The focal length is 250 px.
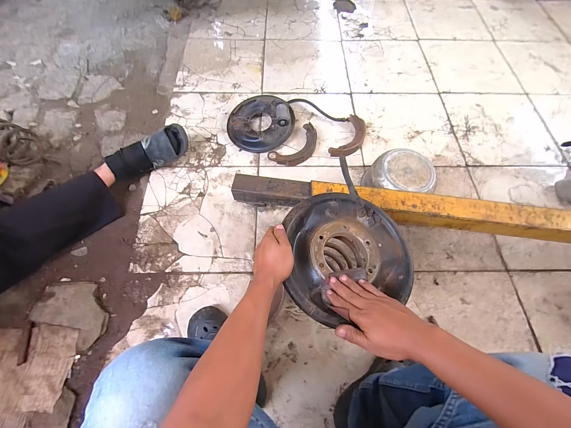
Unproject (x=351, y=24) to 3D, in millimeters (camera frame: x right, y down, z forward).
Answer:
(355, -1014, 1330)

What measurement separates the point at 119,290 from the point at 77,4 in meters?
1.695

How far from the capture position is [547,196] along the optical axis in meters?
0.915

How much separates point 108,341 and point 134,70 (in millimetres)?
1172

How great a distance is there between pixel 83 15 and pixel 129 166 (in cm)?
121.1

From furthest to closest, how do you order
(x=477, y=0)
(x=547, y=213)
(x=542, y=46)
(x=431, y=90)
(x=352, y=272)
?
(x=477, y=0)
(x=542, y=46)
(x=431, y=90)
(x=547, y=213)
(x=352, y=272)

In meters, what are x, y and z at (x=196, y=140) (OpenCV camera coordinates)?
(-0.361, -0.298, 1.003)

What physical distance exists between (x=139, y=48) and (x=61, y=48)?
0.384 metres

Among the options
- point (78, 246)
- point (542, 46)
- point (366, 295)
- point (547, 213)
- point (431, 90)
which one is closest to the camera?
point (366, 295)

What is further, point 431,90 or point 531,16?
point 531,16

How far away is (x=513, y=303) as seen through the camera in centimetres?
75.1

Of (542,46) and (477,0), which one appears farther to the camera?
(477,0)

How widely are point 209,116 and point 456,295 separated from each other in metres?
1.110

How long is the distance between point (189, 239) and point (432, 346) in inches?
28.33

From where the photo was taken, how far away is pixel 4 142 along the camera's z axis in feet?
3.018

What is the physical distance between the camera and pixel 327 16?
1.362 meters

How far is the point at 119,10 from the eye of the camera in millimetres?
1327

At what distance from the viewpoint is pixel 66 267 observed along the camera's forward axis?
785 mm

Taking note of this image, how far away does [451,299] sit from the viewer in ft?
2.498

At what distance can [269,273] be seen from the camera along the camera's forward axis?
15.77 inches

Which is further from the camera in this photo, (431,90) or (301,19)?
(301,19)

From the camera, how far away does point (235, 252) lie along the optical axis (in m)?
0.815

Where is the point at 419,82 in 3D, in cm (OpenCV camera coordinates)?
(61.8, -60.9, 114.8)
